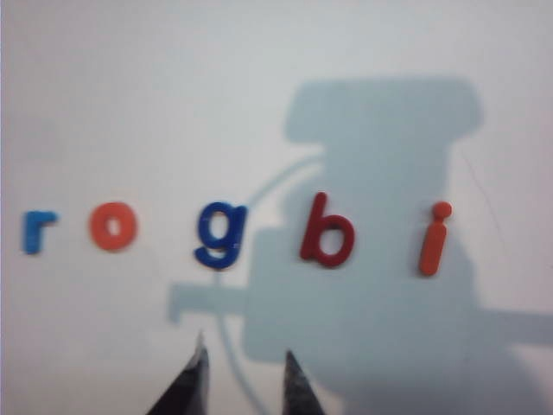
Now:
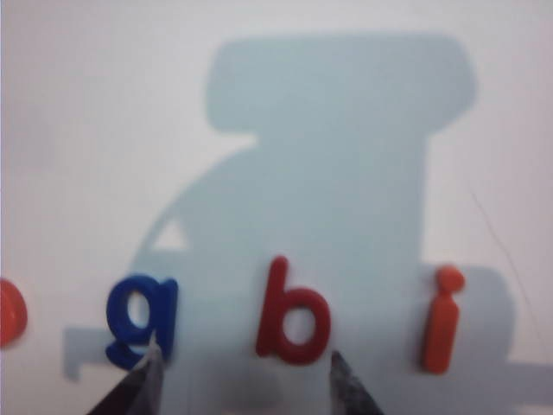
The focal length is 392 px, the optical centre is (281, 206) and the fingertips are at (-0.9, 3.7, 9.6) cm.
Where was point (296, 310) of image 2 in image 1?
[330, 231]
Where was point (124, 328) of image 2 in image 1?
[208, 238]
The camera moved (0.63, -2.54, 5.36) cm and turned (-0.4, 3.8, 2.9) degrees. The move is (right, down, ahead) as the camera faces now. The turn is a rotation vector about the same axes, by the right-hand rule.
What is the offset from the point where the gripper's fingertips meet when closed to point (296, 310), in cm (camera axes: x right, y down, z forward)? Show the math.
In image 1: (330, 231)
Lens distortion: small
Corrected for the turn = (330, 231) rotated by (0.4, -3.8, -2.9) degrees = (305, 226)
Disparity in y = 226 − 310 = -84 px
Pixels from centre = 226 − 206 = 20 px
Depth = (focal length × move down − pixels from centre × move ahead) / disparity = (392 × (-2.54) − 20 × 5.36) / (-84) = (-995.68 − 107.2) / (-84) = -1102.88 / (-84) = 13.1 cm
Right of the camera = (x − centre x) × depth / focal length = (296 − 281) × 13.1 / 392 = 0.5 cm
Down from the camera = (y − centre y) × depth / focal length = (310 − 206) × 13.1 / 392 = 3.5 cm
Offset = (right, down, depth) − fingertips = (0.5, 3.5, 13.1) − (-0.9, 3.7, 9.6) = (1.4, -0.2, 3.5) cm
Between the fingers? no
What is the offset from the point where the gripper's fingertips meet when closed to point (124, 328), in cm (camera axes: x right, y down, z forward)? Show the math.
In image 1: (208, 238)
Lens distortion: small
Corrected for the turn = (208, 238) rotated by (0.4, -3.8, -2.9) degrees = (182, 240)
Disparity in y = 240 − 328 = -88 px
Pixels from centre = 240 − 206 = 34 px
Depth = (focal length × move down − pixels from centre × move ahead) / disparity = (392 × (-2.54) − 34 × 5.36) / (-88) = (-995.68 − 182.24) / (-88) = -1177.92 / (-88) = 13.4 cm
Right of the camera = (x − centre x) × depth / focal length = (124 − 281) × 13.4 / 392 = -5.4 cm
Down from the camera = (y − centre y) × depth / focal length = (328 − 206) × 13.4 / 392 = 4.2 cm
Offset = (right, down, depth) − fingertips = (-5.4, 4.2, 13.4) − (-0.9, 3.7, 9.6) = (-4.5, 0.5, 3.8) cm
Between the fingers? no
